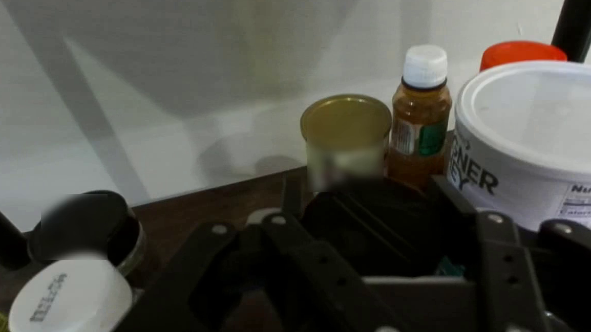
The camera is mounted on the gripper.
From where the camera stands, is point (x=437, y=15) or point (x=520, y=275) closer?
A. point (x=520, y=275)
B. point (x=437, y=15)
A. point (x=520, y=275)

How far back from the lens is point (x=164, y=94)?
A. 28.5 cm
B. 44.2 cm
B. 44.2 cm

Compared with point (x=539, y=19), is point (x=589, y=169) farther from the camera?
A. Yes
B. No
B. No

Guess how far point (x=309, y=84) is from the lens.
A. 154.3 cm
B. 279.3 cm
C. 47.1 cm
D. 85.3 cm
C. 47.1 cm

